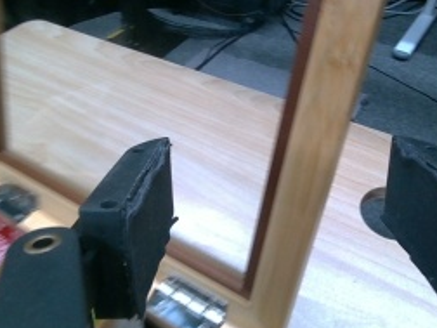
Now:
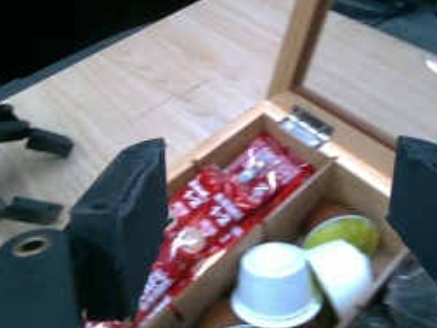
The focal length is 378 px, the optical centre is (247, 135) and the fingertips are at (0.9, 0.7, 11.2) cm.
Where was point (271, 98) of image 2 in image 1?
out of view
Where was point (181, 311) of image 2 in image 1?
out of view
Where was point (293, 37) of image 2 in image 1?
out of view
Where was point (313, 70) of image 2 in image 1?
[31, 123]
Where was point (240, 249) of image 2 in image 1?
out of view
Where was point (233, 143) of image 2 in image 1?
out of view
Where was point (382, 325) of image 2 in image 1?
out of view
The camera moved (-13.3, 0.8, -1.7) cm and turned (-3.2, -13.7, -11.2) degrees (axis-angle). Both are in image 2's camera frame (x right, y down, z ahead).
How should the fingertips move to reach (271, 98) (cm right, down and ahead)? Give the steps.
Same point in image 1: out of view, so can't triangulate
Depth by eye ~ 29.9 cm
Right of the camera = (x - centre x) * depth / focal length = (271 - 247) * 29.9 / 378 = 1.9 cm
Down from the camera = (y - centre y) * depth / focal length = (98 - 135) * 29.9 / 378 = -2.9 cm
Offset = (right, down, depth) - fingertips = (1.9, -2.9, 29.9) - (0.9, 0.7, 11.2) = (1.0, -3.6, 18.7) cm
Would closing now pinch that exact spot? no
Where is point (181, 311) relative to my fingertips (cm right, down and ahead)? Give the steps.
Same point in image 1: out of view, so can't triangulate
Depth by eye ~ 21.1 cm
Right of the camera = (x - centre x) * depth / focal length = (181 - 247) * 21.1 / 378 = -3.7 cm
Down from the camera = (y - centre y) * depth / focal length = (311 - 135) * 21.1 / 378 = 9.8 cm
Offset = (right, down, depth) - fingertips = (-3.7, 9.8, 21.1) - (0.9, 0.7, 11.2) = (-4.6, 9.1, 9.9) cm
Would closing now pinch that exact spot? no
